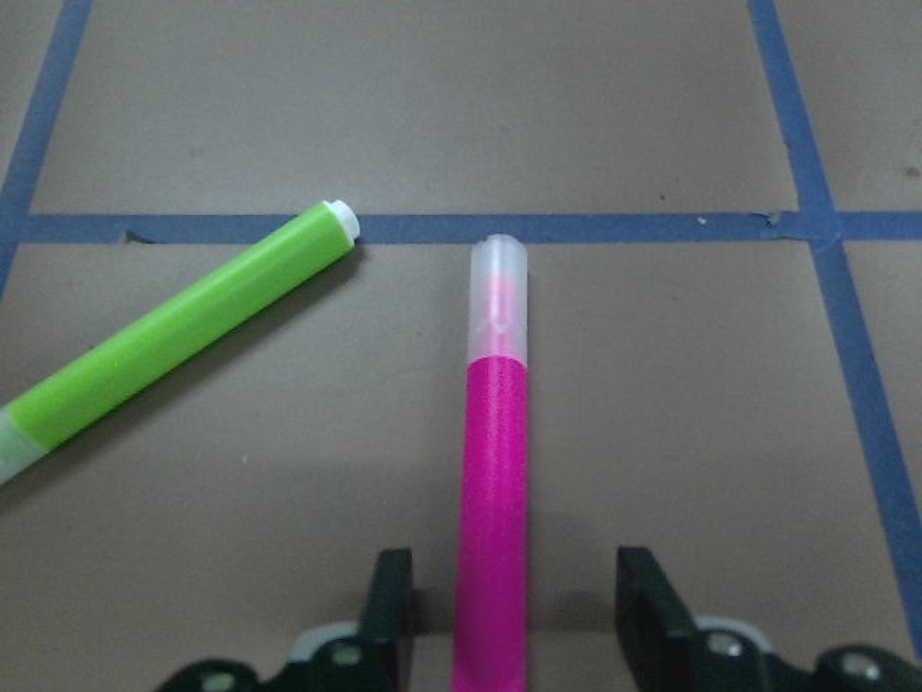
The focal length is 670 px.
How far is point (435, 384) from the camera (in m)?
0.178
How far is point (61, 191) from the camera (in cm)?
20.4
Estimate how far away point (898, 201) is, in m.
0.202
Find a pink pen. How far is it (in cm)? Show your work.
Location: (494, 483)
Endpoints: (464, 463), (526, 464)
Apparent size = sqrt((526 - 464)**2 + (464 - 463)**2) = 62 px
True size ~ 1.5 cm
Depth = focal length * true size / apparent size = 670 * 1.5 / 62 = 16.2 cm
